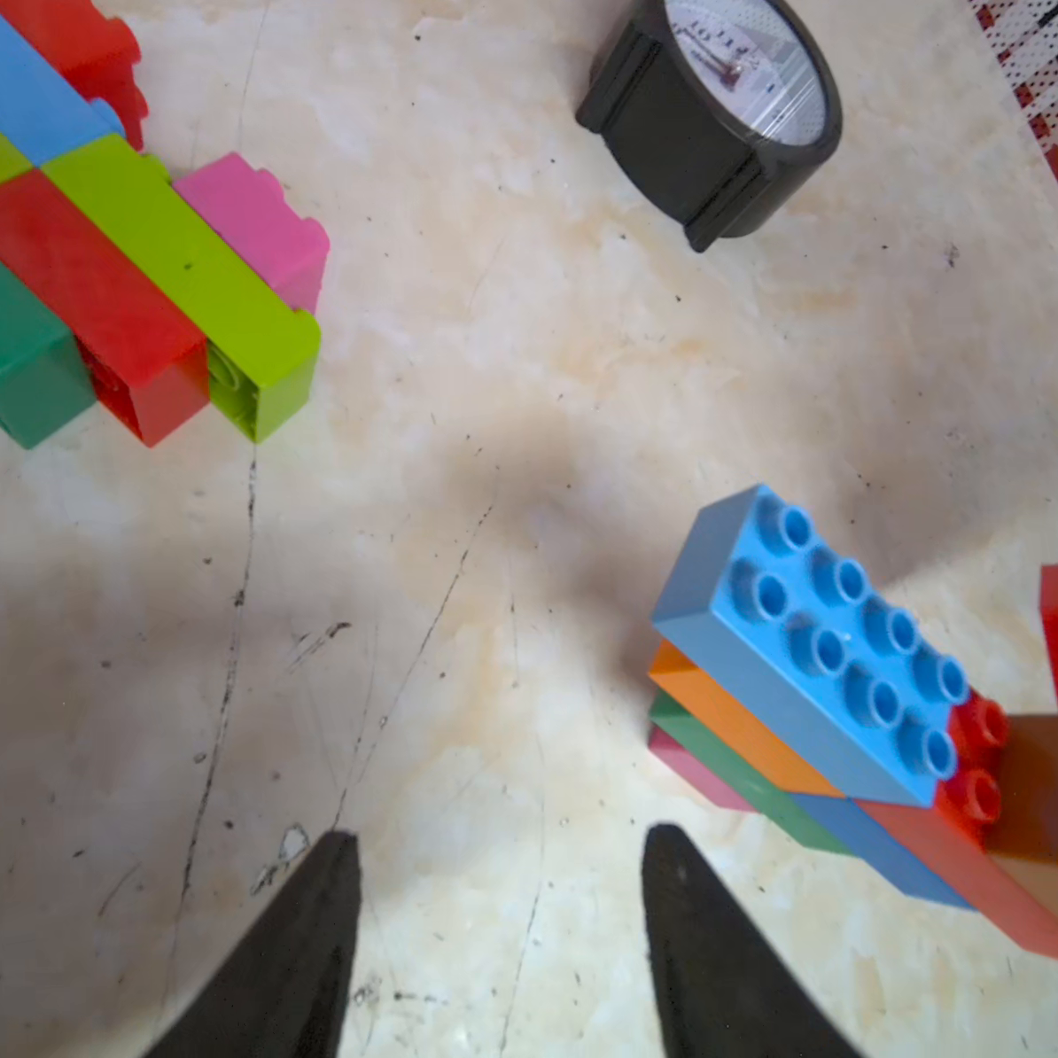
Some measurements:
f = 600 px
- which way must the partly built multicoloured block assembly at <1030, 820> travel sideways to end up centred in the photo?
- Left
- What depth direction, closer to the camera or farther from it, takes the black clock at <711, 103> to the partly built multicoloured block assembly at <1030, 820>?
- Closer
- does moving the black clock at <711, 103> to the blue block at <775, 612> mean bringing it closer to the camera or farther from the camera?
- Closer
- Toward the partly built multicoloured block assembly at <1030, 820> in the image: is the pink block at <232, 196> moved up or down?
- Down
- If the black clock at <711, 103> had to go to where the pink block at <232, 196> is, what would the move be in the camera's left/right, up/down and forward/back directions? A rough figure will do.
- Left: 0.14 m / down: 0.07 m / back: 0.08 m
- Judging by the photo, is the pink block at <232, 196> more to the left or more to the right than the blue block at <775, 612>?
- Left
